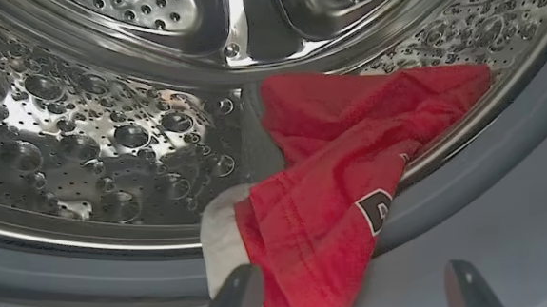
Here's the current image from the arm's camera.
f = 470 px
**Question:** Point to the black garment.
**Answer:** No black garment in this image.

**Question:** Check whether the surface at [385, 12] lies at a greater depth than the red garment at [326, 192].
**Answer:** Yes.

